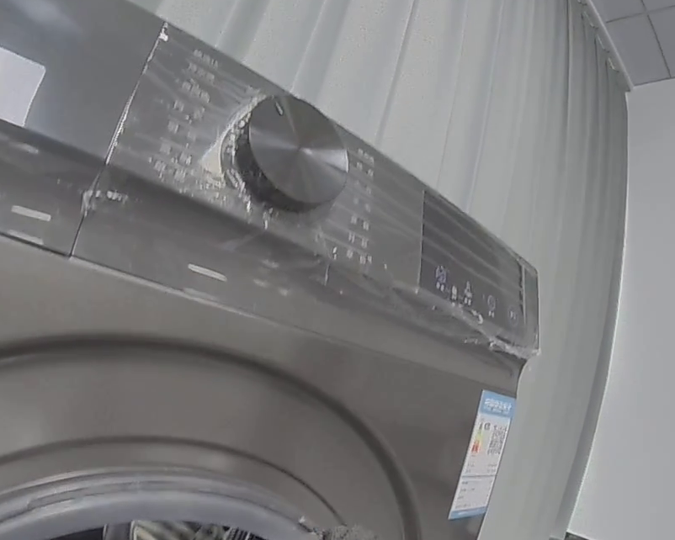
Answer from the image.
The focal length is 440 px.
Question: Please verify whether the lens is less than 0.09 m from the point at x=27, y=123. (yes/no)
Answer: No.

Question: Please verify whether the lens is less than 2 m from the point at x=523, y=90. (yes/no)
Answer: Yes.

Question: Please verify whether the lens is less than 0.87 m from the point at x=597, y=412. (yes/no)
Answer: No.

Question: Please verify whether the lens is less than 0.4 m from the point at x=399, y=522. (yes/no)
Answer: Yes.

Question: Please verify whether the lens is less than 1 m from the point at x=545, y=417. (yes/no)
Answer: No.

